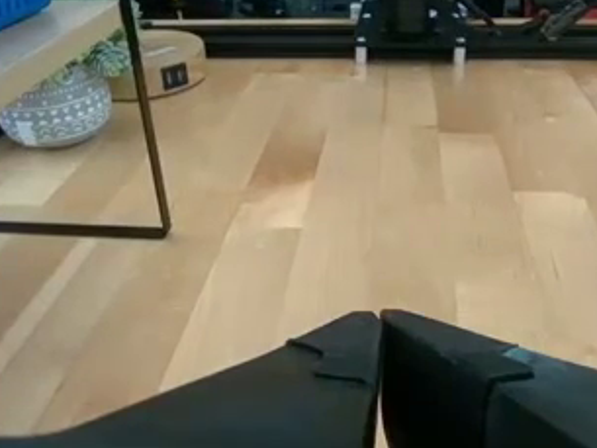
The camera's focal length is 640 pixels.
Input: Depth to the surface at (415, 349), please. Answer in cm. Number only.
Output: 8.6
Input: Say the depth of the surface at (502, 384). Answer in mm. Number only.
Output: 65
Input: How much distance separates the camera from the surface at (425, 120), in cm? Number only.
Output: 63.3
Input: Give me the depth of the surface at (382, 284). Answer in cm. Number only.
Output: 39.8
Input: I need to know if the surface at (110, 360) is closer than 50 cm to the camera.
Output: Yes
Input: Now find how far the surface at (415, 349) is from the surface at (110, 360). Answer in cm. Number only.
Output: 29.3
